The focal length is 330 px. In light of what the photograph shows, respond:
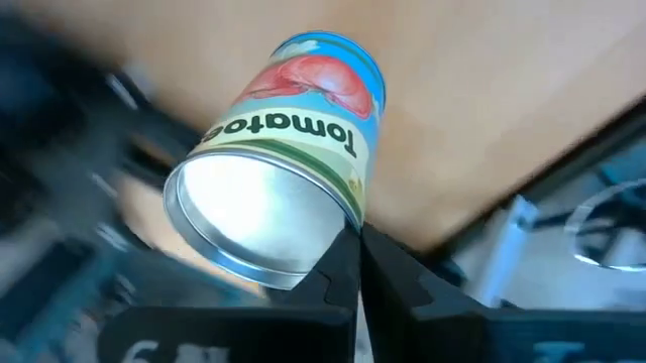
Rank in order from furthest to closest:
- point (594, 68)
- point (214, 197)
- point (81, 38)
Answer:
point (81, 38) → point (594, 68) → point (214, 197)

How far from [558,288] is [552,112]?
0.726 ft

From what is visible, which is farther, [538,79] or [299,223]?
[538,79]

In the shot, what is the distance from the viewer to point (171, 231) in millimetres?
366

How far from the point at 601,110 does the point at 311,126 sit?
23.2 cm

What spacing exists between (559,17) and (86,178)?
372mm

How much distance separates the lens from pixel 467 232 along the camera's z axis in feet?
1.020

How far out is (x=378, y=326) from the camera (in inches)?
3.14

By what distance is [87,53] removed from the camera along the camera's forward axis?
0.807 ft

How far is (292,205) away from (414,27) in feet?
0.508

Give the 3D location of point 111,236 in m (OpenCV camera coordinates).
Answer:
(-0.233, 0.056, 0.352)

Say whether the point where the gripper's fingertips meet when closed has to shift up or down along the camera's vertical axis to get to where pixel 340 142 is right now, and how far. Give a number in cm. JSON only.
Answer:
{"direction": "up", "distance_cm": 3.3}

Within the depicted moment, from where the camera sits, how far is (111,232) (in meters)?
0.348

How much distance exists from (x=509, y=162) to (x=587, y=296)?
0.216 m

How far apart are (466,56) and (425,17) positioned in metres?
0.039

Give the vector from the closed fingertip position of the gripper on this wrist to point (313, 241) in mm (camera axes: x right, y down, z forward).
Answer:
(-15, 2, 13)

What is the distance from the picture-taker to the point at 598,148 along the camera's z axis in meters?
0.239

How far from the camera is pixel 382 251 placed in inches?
3.32

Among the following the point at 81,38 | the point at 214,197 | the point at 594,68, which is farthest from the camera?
the point at 81,38

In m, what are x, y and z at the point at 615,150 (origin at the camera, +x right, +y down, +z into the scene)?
(0.212, -0.025, 0.237)

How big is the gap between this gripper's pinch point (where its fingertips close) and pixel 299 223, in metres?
0.024

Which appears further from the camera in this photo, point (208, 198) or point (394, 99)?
point (394, 99)

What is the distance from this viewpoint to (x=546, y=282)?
344mm

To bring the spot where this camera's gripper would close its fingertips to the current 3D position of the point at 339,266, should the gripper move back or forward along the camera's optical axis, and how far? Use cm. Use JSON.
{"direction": "back", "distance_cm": 3.5}

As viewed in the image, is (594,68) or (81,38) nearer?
(594,68)

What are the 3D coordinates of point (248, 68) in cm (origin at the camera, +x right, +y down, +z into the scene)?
(-5.6, -8.5, 23.8)

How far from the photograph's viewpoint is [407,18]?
0.204 meters
